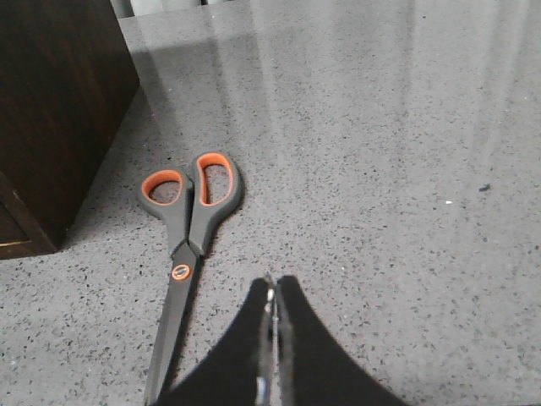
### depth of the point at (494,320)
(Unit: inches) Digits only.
8.1

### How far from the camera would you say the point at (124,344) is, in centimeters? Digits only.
22.6

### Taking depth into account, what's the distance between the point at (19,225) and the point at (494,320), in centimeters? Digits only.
28.2

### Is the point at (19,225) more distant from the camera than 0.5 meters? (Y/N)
N

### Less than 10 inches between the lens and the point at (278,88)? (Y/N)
N

